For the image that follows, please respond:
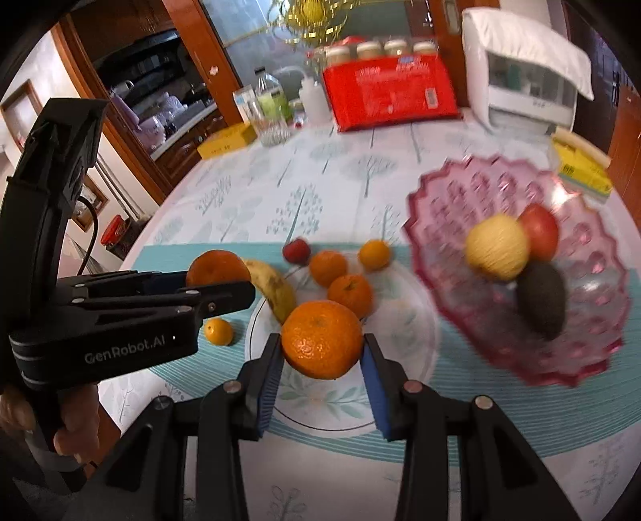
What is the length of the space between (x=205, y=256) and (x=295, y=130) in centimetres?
55.4

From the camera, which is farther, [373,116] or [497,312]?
[373,116]

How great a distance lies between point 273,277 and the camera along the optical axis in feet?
0.868

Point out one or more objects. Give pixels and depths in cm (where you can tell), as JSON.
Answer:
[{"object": "red apple", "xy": [540, 231]}, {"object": "white round plate", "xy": [401, 321], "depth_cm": 22.9}, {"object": "pink glass fruit bowl", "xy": [441, 200]}, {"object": "yellow fruit", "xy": [497, 251], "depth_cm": 16.9}, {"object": "avocado", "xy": [542, 299]}, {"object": "small orange", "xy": [218, 332], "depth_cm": 24.5}]

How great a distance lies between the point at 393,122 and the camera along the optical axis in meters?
0.444

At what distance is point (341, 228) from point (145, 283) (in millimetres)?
243

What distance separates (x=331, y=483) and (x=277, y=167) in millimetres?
518

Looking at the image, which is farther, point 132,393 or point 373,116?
point 373,116

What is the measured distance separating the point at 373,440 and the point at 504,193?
316 millimetres

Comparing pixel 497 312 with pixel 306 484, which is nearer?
pixel 306 484

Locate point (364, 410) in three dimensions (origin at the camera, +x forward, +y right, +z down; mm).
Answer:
(192, 38, 119)

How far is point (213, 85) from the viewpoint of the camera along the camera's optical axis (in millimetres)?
572

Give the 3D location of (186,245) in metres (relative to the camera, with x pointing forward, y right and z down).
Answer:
(0.404, -0.250, -0.056)

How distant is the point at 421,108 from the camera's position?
0.399 meters

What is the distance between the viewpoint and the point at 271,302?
254mm

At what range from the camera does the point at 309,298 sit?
0.892ft

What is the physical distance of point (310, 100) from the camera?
0.492 metres

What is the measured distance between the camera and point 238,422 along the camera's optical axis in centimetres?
6.5
